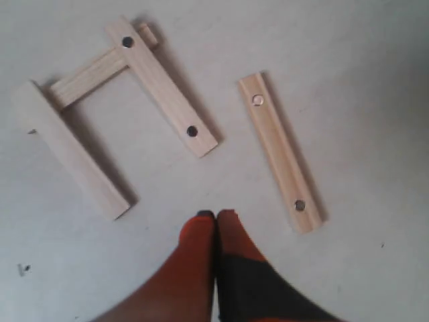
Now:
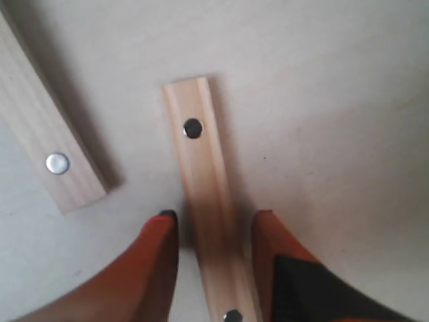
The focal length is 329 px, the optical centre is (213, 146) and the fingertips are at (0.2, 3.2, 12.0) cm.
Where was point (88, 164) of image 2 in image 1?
[207, 129]
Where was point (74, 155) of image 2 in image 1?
[199, 125]
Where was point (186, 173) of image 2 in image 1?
[258, 126]
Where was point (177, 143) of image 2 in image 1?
[250, 110]
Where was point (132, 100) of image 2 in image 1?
[222, 94]
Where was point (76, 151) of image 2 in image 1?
[199, 123]
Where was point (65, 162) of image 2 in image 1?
[195, 130]
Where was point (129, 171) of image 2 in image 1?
[227, 132]
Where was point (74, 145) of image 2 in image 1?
[198, 120]
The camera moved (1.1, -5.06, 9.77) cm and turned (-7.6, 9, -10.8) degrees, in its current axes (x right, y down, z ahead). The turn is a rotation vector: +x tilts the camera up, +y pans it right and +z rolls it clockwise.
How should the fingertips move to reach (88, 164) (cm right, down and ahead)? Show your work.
Match in image 1: (207, 129)
Lens distortion: small
With the camera's turn undone = (207, 129) rotated by (7.6, -9, 10.8) degrees = (162, 78)
Shift in y = 78 - 164 = -86 px
Pixels from centre = 78 - 146 = -68 px
Depth = (focal length * move down - pixels from centre * move ahead) / shift = (329 * (-5.06) - (-68) * 9.77) / (-86) = (-1664.74 - (-664.36)) / (-86) = -1000.38 / (-86) = 11.6 cm
Right of the camera = (x - centre x) * depth / focal length = (88 - 213) * 11.6 / 329 = -4.4 cm
Down from the camera = (y - centre y) * depth / focal length = (164 - 146) * 11.6 / 329 = 0.6 cm
Offset = (right, down, depth) - fingertips = (-4.4, 0.6, 11.6) - (0.2, 3.2, 12.0) = (-4.6, -2.6, -0.4) cm
If I closed now, would that point be between the fingertips? no
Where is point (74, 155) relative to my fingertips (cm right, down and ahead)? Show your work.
Match in image 1: (199, 125)
Lens distortion: small
With the camera's turn undone = (199, 125) rotated by (7.6, -9, 10.8) degrees = (155, 73)
Shift in y = 73 - 155 = -82 px
Pixels from centre = 73 - 146 = -73 px
Depth = (focal length * move down - pixels from centre * move ahead) / shift = (329 * (-5.06) - (-73) * 9.77) / (-82) = (-1664.74 - (-713.21)) / (-82) = -951.53 / (-82) = 11.6 cm
Right of the camera = (x - centre x) * depth / focal length = (74 - 213) * 11.6 / 329 = -4.9 cm
Down from the camera = (y - centre y) * depth / focal length = (155 - 146) * 11.6 / 329 = 0.3 cm
Offset = (right, down, depth) - fingertips = (-4.9, 0.3, 11.6) - (0.2, 3.2, 12.0) = (-5.1, -2.9, -0.4) cm
If I closed now, would that point be between the fingertips? no
